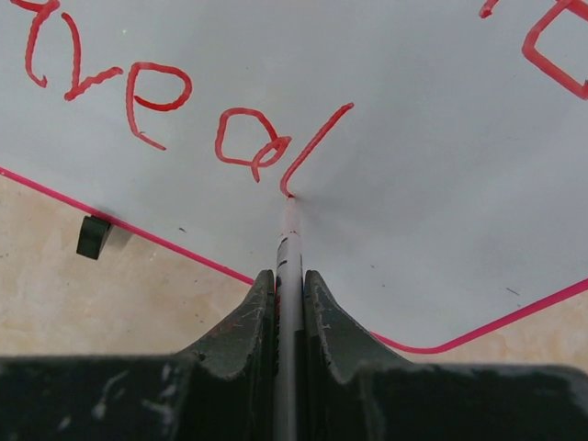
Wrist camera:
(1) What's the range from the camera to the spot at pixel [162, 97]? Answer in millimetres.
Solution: 165 mm.
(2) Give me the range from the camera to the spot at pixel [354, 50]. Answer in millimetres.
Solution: It's about 129 mm away.
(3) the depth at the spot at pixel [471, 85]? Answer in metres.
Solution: The spot at pixel [471, 85] sits about 0.127 m away.
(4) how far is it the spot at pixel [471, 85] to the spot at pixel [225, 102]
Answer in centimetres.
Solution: ~9.0 cm
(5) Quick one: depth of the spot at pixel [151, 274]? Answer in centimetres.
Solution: Looks like 27.8 cm.
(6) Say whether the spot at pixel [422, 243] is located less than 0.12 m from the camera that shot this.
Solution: no
